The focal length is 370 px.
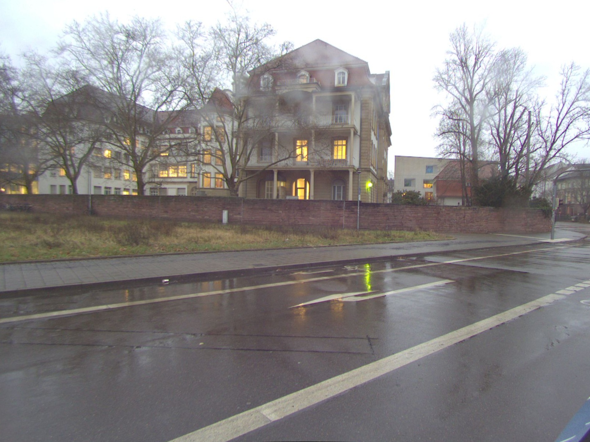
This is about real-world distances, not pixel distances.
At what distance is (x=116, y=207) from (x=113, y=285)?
113 ft

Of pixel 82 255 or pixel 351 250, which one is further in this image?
pixel 351 250

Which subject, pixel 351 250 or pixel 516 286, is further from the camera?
pixel 351 250

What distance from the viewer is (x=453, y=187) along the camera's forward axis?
66432 millimetres

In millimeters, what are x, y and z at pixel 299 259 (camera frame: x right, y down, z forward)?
(138, 1140, 11424)

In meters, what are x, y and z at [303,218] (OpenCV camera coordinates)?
(0.75, -0.16, 31.39)

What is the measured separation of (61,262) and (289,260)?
5899 mm

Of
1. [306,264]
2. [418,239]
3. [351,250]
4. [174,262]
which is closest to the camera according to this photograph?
[174,262]

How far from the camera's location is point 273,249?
44.2ft

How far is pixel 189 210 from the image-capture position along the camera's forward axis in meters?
35.0

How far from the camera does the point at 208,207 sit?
34.2 m

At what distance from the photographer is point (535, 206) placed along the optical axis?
34.9 m

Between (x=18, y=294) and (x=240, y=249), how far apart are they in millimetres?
6857

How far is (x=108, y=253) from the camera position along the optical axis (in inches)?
413

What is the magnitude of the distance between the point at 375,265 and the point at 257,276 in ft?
13.3

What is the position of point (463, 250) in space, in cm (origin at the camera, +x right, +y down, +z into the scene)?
(788, 132, 1686)

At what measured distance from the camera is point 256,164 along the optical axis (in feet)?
153

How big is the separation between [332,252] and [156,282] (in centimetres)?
675

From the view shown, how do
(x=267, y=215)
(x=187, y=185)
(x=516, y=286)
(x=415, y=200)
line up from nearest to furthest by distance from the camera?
(x=516, y=286) < (x=415, y=200) < (x=267, y=215) < (x=187, y=185)

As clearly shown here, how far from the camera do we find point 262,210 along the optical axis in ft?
106

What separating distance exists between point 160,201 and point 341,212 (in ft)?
58.9

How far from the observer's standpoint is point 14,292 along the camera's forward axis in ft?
22.2

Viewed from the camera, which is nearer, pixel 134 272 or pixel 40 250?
pixel 134 272
